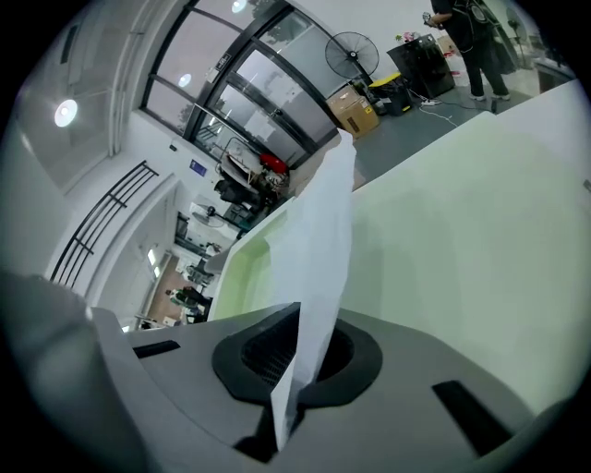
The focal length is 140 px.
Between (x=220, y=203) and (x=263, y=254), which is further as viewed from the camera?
(x=220, y=203)

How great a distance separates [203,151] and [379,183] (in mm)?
3949

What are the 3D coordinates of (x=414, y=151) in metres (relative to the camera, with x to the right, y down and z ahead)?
(1.064, -0.801, 1.000)

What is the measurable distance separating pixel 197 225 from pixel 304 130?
3767 millimetres

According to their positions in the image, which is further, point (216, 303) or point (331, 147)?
point (331, 147)

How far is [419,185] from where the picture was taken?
0.410ft

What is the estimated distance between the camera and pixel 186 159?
245.4 centimetres

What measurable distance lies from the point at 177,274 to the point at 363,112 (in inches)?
321.13

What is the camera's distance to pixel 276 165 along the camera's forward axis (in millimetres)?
2591

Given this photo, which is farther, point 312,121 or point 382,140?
point 312,121

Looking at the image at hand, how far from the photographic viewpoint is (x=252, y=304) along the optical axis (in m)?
0.250

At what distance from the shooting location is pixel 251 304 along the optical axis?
252 mm

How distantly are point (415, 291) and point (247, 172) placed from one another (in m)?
2.946

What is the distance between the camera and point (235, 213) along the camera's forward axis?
360.8 centimetres

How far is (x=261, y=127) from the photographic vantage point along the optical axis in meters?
2.353

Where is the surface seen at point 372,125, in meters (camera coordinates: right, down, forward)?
(1.016, -1.593, 1.593)

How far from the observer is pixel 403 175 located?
0.475 feet

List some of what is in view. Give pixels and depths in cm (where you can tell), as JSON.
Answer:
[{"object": "paper", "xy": [325, 241]}, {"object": "tray", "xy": [247, 271], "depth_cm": 30.1}]
